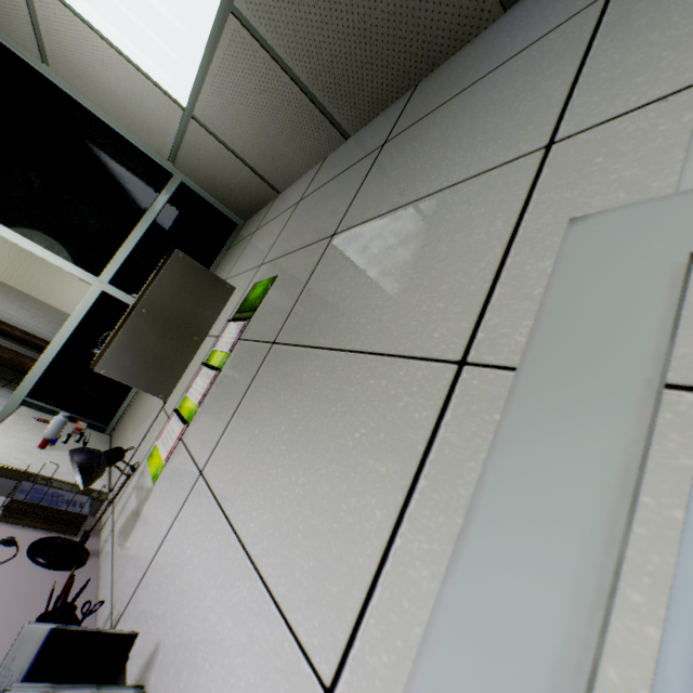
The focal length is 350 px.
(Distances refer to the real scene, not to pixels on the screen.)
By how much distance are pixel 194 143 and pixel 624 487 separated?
10.9 feet

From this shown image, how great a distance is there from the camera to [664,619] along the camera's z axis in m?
0.28

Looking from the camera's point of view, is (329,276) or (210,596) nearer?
(210,596)

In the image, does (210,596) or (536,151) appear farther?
(210,596)

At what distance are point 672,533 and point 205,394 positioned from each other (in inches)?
58.3

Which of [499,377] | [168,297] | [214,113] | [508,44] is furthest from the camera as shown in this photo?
[214,113]

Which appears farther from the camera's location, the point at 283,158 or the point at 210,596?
the point at 283,158

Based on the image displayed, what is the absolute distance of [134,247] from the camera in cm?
311

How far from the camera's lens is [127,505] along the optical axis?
1555mm

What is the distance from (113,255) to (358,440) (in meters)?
3.29

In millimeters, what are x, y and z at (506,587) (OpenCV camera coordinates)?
(163, 246, 354)

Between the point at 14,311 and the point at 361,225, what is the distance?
329 inches

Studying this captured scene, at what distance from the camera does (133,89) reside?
8.14 feet

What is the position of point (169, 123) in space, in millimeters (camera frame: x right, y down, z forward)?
(-1360, -1710, 2662)

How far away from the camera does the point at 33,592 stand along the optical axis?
3.74ft

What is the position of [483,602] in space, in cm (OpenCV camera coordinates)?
(14, 27, 36)

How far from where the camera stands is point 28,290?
264 inches

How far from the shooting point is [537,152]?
70cm

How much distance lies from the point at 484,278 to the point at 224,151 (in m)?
2.72

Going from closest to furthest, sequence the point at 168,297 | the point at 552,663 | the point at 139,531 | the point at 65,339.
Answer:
1. the point at 552,663
2. the point at 139,531
3. the point at 168,297
4. the point at 65,339

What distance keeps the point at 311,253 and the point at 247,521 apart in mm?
1025

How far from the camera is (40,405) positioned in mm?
2797

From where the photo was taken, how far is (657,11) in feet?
2.13
